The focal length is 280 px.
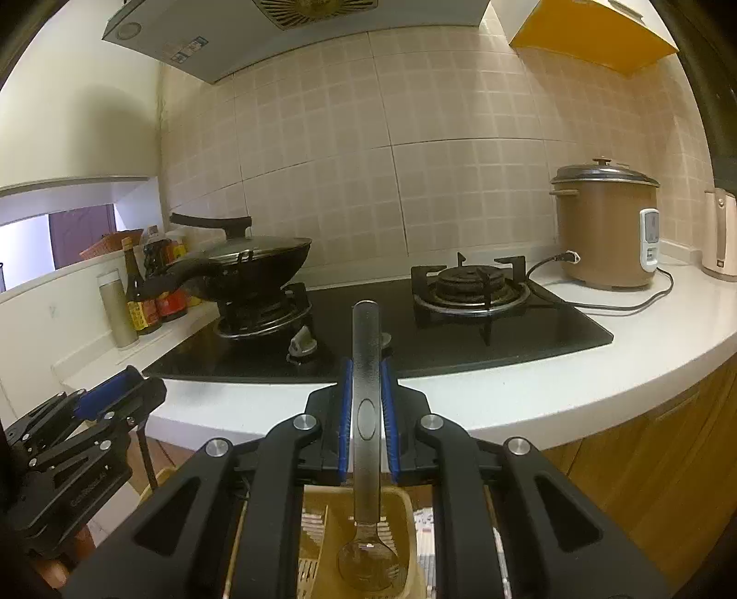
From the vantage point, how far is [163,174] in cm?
76.9

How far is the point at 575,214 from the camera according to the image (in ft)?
1.43

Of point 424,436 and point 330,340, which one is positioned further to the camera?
point 330,340

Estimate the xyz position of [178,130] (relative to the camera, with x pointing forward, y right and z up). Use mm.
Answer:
(711, -671, 606)

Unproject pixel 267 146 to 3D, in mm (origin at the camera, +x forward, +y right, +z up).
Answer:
(715, -293, 453)

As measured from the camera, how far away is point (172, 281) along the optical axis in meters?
0.22

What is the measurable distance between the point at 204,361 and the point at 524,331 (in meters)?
0.48

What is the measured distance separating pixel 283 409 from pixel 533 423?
0.24m

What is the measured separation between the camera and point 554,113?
22.42 inches

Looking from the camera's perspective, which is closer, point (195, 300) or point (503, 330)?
point (503, 330)

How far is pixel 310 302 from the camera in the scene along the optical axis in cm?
63.5

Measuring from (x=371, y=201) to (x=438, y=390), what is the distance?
0.59 m

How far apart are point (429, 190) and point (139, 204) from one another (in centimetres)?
104.7

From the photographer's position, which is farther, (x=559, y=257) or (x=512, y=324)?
(x=559, y=257)

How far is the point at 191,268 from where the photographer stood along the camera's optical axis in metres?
0.28

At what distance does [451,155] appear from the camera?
2.197 feet

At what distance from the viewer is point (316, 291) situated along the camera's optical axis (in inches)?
28.47

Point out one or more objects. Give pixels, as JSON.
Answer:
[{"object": "metal spoon", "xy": [366, 392]}]
